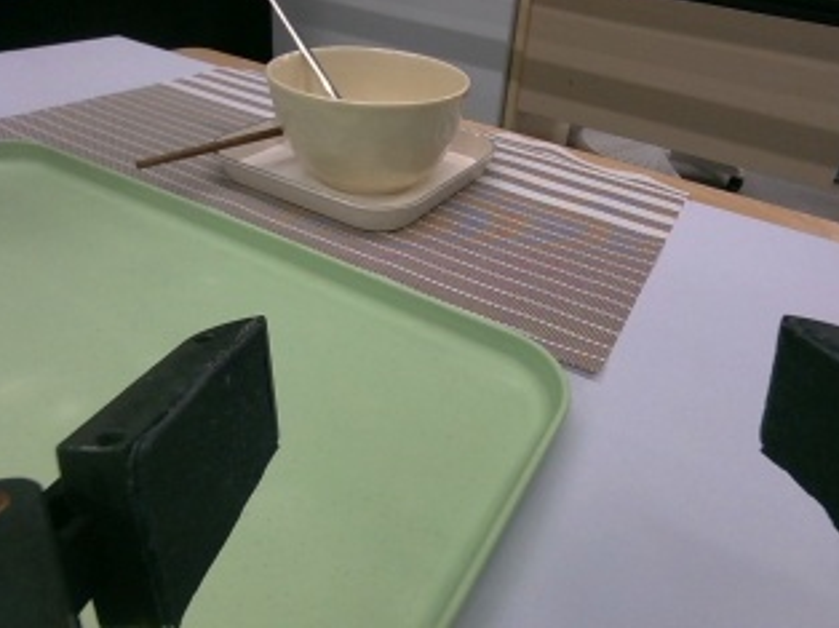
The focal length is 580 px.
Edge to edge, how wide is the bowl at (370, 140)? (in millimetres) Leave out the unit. 100
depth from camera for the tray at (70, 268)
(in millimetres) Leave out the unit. 268
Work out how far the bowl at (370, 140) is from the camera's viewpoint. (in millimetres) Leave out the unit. 319
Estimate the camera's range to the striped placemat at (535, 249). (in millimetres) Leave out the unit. 334
